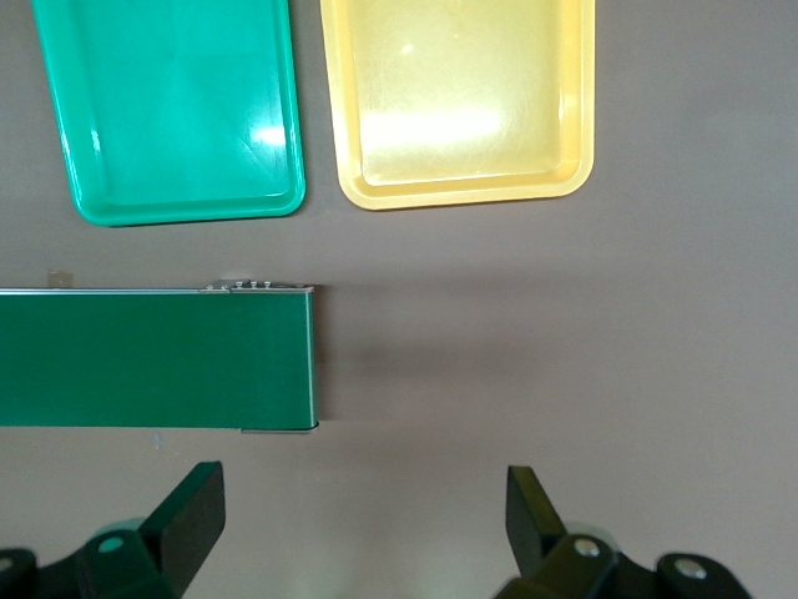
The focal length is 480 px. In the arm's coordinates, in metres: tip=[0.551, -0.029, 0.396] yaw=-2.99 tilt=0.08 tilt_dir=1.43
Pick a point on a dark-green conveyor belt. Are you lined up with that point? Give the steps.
Dark-green conveyor belt: at (150, 356)
Going straight down, the gripper lands at: (396, 288)
Offset right in the image ≈ -0.257 m
Offset up in the image ≈ -0.060 m
Image right, in the arm's axes = (cos(yaw), sin(yaw)) = (cos(-2.99), sin(-2.99)) = (-0.989, -0.151)
Image up, in the arm's axes = (-sin(yaw), cos(yaw)) = (0.151, -0.989)
Move = offset right · image right + offset up · image up = -0.257 · (-0.989, -0.151) + (-0.060) · (0.151, -0.989) = (0.245, 0.098) m
Target = tip + move = (0.551, -0.029) + (0.245, 0.098) = (0.796, 0.069) m
Length of the move = √(0.245² + 0.098²) = 0.264 m
Lined up (within 0.02 m)? 0.264 ≥ 0.02, so no
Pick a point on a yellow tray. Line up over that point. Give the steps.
Yellow tray: at (461, 194)
Going straight down, the gripper lands at: (396, 288)
Offset right in the image ≈ 0.071 m
Offset up in the image ≈ 0.105 m
Image right, in the arm's axes = (cos(yaw), sin(yaw)) = (cos(-2.99), sin(-2.99)) = (-0.989, -0.151)
Image up, in the arm's axes = (-sin(yaw), cos(yaw)) = (0.151, -0.989)
Move = offset right · image right + offset up · image up = 0.071 · (-0.989, -0.151) + 0.105 · (0.151, -0.989) = (-0.054, -0.115) m
Target = tip + move = (0.551, -0.029) + (-0.054, -0.115) = (0.497, -0.144) m
Length of the move = √((-0.054)² + (-0.115)²) = 0.127 m
Lined up to begin with (within 0.02 m)? 0.127 ≥ 0.02, so no
